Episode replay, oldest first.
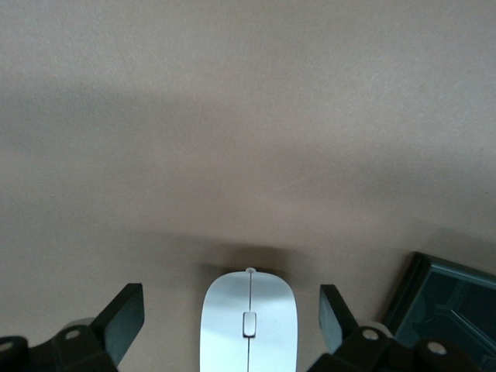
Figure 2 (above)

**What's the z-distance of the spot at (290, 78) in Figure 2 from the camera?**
~15.3 centimetres

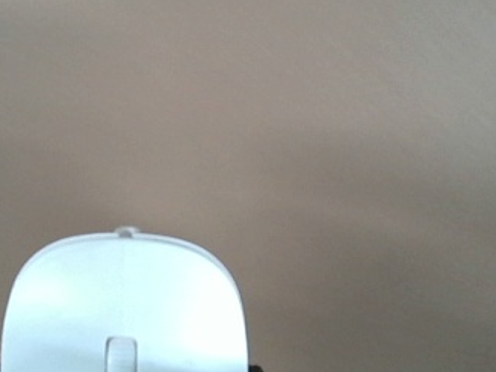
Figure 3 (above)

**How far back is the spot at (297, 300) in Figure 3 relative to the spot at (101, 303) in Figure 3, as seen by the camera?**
~14.7 centimetres

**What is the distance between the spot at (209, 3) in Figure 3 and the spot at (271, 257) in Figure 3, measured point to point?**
~11.1 centimetres

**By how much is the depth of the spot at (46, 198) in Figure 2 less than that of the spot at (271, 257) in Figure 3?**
9.3 centimetres

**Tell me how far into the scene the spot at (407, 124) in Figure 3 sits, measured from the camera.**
~25.2 centimetres

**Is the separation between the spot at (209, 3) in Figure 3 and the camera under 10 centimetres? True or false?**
False

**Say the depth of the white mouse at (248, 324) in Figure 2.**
~16.6 centimetres

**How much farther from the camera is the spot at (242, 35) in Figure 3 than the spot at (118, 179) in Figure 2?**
7.5 centimetres

